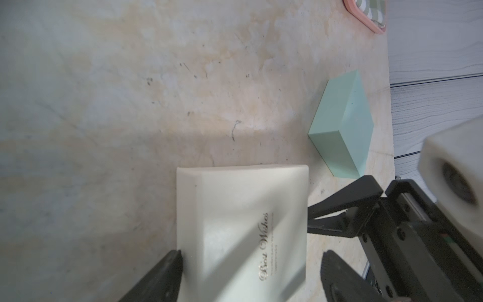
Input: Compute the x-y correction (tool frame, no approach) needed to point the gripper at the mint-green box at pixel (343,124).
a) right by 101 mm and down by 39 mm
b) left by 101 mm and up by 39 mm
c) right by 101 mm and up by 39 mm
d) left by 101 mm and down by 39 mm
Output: c
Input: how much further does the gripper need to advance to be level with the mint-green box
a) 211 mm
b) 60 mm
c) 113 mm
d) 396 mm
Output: c
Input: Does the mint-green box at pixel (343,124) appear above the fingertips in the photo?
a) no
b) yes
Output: b
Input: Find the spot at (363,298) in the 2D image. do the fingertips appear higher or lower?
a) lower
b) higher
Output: b
